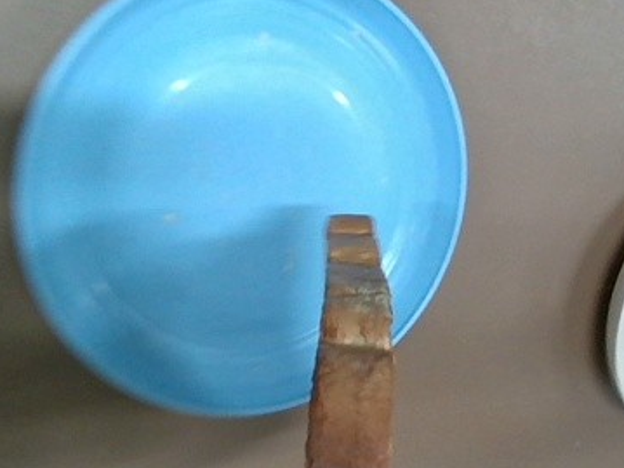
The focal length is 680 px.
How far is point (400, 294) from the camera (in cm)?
35.3
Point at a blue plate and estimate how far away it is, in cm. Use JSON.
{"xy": [249, 96], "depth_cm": 28.9}
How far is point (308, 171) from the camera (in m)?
0.313
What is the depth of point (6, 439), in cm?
28.7
